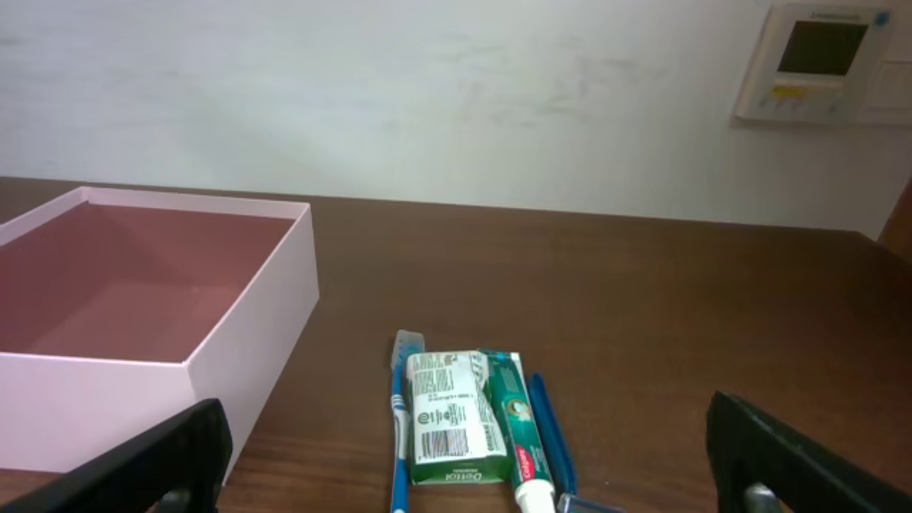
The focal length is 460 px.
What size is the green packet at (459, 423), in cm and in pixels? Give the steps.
Real span ≈ 8.3 cm
Opposite edges: (457, 352), (461, 482)
Span in pixels = √((461 − 457)² + (482 − 352)²) = 130 px
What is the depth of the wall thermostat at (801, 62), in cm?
53.7
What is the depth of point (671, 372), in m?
0.362
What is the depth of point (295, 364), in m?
0.345
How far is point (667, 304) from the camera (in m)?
0.448
